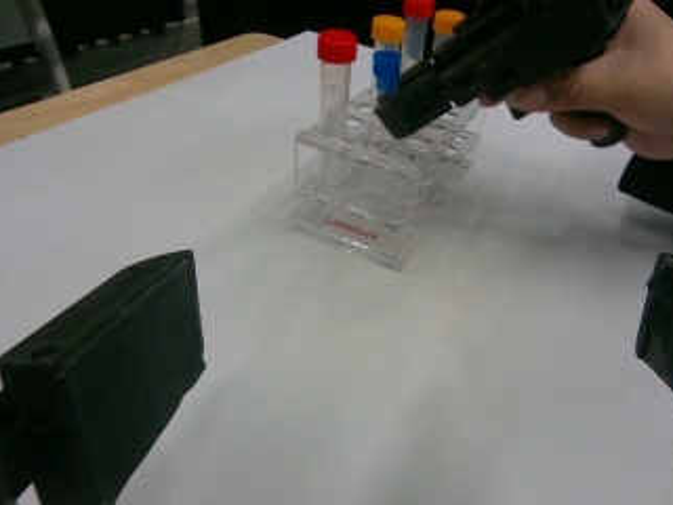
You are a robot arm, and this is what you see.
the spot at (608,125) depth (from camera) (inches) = 9.6
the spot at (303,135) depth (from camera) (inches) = 10.6
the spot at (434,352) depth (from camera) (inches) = 9.7
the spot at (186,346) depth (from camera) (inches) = 3.4
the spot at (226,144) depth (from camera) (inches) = 15.9
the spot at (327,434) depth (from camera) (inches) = 8.3
